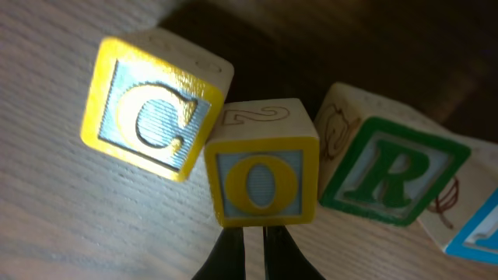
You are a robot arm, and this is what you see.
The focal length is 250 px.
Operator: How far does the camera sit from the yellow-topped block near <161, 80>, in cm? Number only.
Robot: 5.7
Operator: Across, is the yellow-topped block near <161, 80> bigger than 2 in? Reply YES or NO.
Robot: NO
